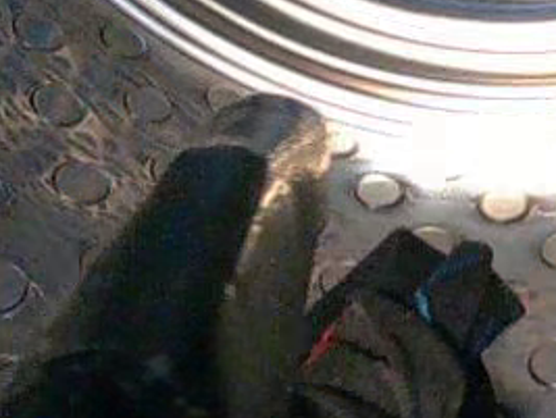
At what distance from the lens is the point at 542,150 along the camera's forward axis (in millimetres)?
415

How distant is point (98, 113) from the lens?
0.430m

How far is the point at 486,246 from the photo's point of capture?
0.385 m

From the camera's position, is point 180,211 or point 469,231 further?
point 469,231

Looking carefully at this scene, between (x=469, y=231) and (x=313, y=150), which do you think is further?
(x=469, y=231)

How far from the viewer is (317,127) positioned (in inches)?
3.40

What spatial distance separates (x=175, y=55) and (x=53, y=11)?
2.54 inches

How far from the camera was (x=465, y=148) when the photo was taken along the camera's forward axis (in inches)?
16.78

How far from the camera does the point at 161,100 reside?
445 millimetres

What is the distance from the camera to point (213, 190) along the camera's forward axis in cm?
7.4

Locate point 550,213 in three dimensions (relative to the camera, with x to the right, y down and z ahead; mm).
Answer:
(132, 3, 393)

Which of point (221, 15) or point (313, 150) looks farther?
point (221, 15)

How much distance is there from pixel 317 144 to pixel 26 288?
247 mm

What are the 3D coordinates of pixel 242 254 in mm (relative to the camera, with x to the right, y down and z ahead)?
(-3, 4, 69)

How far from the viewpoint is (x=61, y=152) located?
0.403 meters

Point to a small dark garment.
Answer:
(382, 392)

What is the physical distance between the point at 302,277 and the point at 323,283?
289mm
